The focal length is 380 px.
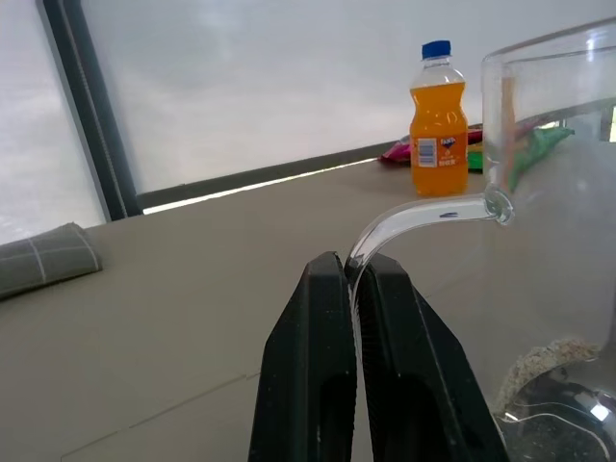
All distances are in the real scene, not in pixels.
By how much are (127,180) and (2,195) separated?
172mm

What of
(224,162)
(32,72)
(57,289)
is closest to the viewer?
(57,289)

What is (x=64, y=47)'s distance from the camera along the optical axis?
0.558m

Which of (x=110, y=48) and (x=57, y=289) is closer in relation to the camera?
(x=57, y=289)

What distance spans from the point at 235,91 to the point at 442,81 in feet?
1.323

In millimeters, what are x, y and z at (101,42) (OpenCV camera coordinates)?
(-316, -295, 574)

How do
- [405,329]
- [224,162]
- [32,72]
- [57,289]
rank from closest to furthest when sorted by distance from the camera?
[405,329], [57,289], [32,72], [224,162]

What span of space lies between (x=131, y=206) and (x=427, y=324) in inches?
25.35

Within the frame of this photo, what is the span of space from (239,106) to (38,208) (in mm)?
364

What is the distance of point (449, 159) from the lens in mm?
399

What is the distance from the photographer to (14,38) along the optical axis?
0.529 metres

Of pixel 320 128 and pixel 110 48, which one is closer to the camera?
pixel 110 48

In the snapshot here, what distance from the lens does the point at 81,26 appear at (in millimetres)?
558

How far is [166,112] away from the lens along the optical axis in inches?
25.04

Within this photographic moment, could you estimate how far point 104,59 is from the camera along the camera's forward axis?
58.0 cm

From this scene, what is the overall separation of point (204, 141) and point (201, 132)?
0.016 meters

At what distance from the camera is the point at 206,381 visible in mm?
178

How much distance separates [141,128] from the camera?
24.66 inches

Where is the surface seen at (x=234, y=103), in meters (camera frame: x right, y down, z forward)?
(-0.131, -0.235, 0.677)

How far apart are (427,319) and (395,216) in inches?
1.04

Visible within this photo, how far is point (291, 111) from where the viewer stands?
726 millimetres

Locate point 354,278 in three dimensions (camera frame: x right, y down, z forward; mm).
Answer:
(10, 10, 85)

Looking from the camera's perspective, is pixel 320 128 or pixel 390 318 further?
pixel 320 128
